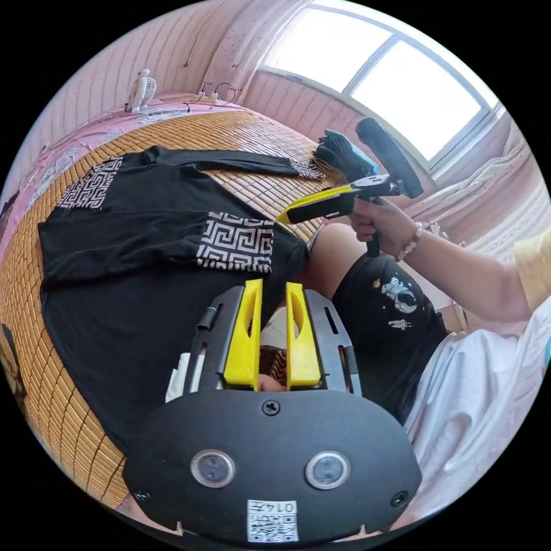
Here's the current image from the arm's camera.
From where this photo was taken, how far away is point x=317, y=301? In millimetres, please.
100 mm.

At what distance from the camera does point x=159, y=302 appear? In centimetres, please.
Depth: 19.0 cm.

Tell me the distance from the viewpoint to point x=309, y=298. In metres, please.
About 0.102 m.

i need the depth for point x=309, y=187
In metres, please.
0.457 m.

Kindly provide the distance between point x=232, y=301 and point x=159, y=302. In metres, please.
Straight line: 0.168 m.

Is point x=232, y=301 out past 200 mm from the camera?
no

